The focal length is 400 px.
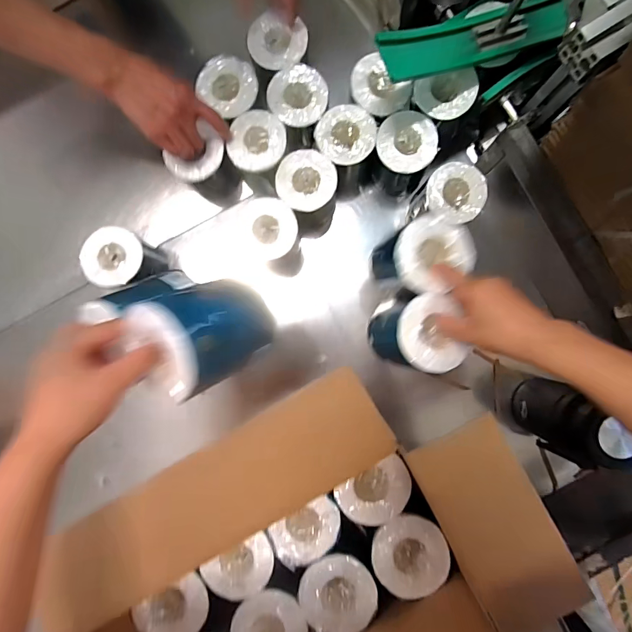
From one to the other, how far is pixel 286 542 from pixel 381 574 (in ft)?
0.394

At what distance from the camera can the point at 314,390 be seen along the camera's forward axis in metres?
0.371

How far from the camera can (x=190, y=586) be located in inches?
19.37

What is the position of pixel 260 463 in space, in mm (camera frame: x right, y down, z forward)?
(-51, 135, 365)

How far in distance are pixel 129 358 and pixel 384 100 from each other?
0.521 metres

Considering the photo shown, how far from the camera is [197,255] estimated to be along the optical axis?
73.2 cm

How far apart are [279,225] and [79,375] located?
0.362 m

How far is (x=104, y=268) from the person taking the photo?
61.0cm

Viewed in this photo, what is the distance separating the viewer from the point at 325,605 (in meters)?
0.485

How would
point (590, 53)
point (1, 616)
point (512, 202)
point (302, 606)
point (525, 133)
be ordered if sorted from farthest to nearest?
1. point (512, 202)
2. point (525, 133)
3. point (302, 606)
4. point (590, 53)
5. point (1, 616)

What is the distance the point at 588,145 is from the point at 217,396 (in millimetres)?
680

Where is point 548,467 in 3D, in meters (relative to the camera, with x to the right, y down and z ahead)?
(0.407, 0.266, 0.699)

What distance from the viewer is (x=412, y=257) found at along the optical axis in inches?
18.18

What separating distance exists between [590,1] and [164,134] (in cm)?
52.0

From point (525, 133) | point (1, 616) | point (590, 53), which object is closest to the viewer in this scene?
point (1, 616)

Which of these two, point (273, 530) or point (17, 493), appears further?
point (273, 530)

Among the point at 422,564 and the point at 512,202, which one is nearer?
the point at 422,564

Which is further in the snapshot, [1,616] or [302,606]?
[302,606]

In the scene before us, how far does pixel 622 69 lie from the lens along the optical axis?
1.389 ft

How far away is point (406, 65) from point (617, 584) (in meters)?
1.789

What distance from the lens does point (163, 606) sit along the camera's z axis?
493 mm

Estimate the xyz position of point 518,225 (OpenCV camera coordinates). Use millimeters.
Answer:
(353, -158, 696)

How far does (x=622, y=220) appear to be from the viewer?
0.504m
